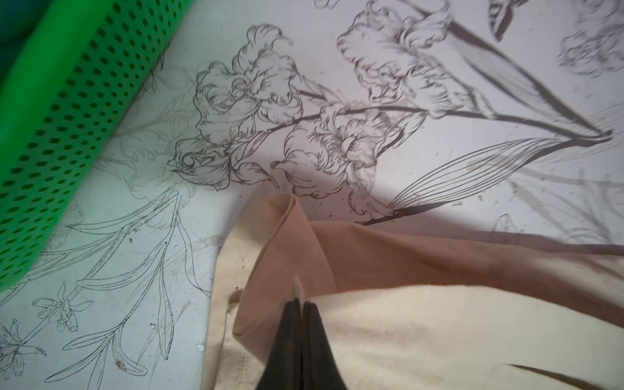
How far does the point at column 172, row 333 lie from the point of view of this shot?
190 millimeters

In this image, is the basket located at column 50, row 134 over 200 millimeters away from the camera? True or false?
False

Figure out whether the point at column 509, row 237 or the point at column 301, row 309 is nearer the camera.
The point at column 301, row 309

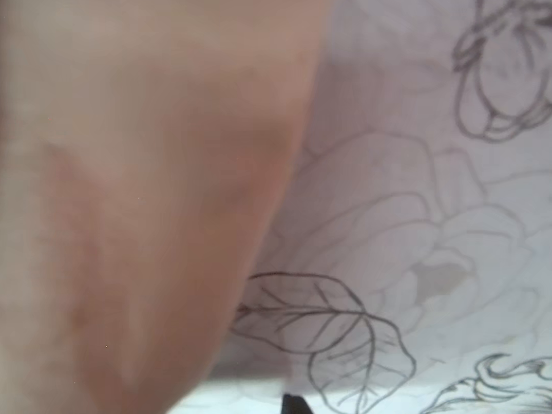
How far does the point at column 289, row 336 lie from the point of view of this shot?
91 millimeters

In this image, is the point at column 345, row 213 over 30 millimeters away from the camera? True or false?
True

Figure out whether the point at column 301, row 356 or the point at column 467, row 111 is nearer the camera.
The point at column 467, row 111

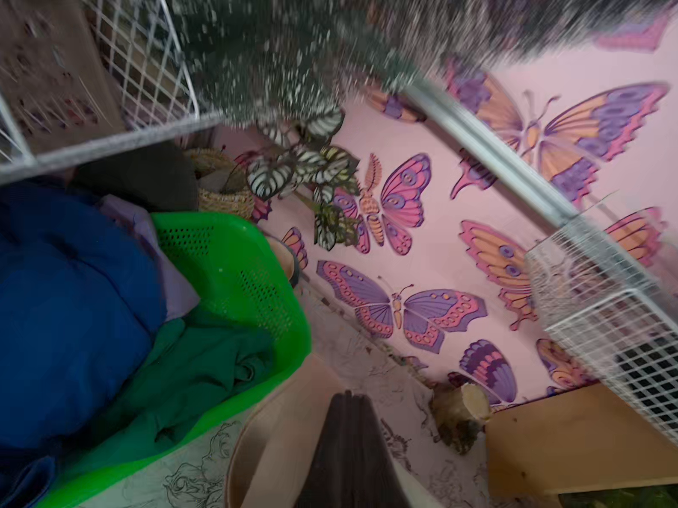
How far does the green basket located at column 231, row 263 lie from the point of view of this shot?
500 millimeters

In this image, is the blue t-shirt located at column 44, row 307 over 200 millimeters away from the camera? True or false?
True

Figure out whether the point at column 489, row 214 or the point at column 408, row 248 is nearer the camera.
The point at column 489, row 214

